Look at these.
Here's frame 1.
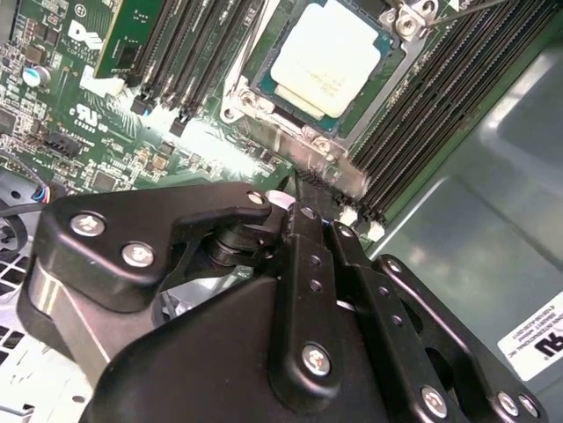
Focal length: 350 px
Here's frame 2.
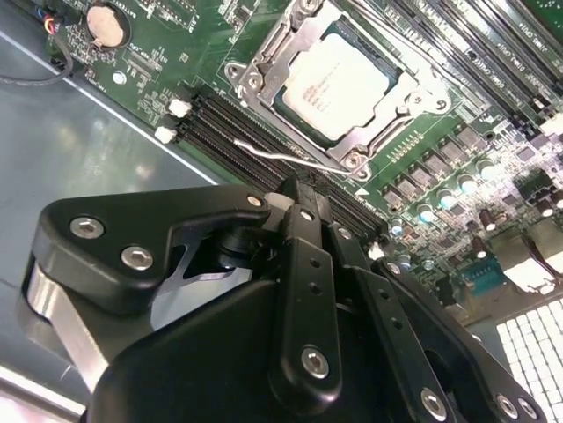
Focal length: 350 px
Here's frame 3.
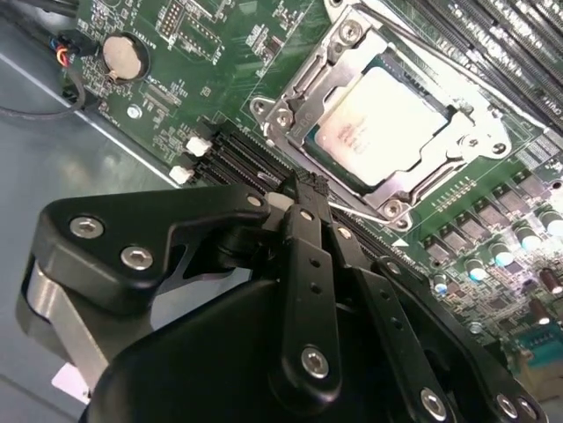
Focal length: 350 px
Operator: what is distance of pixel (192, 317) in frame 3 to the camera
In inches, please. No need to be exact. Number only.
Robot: 3
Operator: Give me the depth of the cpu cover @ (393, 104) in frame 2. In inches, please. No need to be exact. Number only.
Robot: 7
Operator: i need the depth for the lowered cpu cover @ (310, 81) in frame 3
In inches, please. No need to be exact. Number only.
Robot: 6
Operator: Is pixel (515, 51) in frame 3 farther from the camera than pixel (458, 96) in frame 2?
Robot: nope
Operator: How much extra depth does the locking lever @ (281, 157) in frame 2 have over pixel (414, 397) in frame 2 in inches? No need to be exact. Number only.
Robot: 6
